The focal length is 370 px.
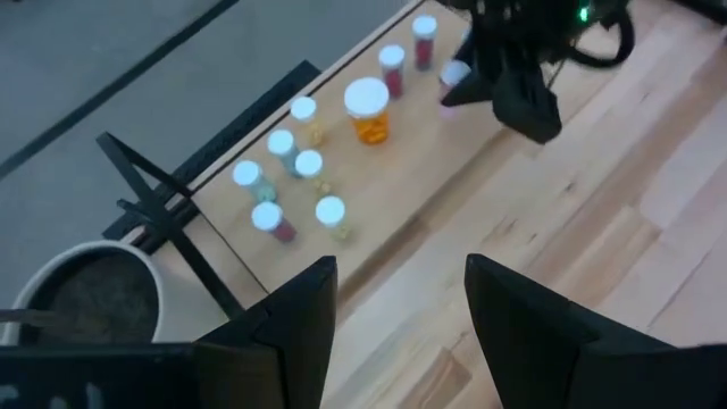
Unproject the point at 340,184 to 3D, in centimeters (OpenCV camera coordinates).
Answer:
(-3.0, -2.6, 41.0)

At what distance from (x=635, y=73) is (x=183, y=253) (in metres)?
0.563

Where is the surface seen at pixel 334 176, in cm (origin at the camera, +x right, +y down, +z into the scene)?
(-3.7, -3.5, 41.4)

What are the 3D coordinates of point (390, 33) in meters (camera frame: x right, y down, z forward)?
(0.030, -0.227, 0.477)

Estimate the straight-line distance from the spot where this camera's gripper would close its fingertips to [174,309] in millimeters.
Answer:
265

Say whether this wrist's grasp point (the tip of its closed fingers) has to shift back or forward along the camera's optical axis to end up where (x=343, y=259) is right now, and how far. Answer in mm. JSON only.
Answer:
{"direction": "forward", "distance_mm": 271}

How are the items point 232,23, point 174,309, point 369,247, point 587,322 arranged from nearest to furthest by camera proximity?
1. point 587,322
2. point 174,309
3. point 369,247
4. point 232,23

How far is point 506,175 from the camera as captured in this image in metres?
0.442

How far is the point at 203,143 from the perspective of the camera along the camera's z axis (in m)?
1.503

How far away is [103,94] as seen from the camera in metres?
1.669

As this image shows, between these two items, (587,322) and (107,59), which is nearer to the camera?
(587,322)

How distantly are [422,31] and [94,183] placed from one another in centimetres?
167.9

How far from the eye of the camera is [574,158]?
441 millimetres

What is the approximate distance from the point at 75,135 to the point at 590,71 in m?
1.988

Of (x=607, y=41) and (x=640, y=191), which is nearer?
(x=640, y=191)

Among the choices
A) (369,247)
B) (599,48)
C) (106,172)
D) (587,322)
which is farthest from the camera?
(106,172)

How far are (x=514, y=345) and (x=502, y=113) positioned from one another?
0.213 meters

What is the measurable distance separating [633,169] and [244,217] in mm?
452

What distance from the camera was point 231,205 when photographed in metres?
0.413

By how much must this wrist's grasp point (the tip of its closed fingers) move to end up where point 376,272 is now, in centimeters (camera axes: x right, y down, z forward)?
(0.1, 5.3, 30.9)

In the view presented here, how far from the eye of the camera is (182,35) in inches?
67.93

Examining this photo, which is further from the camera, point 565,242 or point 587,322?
point 565,242

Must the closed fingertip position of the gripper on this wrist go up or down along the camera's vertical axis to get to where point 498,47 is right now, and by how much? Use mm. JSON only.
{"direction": "up", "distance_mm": 142}

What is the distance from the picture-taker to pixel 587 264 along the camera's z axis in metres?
0.398

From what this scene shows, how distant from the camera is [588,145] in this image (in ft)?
1.458

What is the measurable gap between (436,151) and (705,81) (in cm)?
36.4

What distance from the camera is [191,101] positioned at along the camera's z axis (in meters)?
1.586
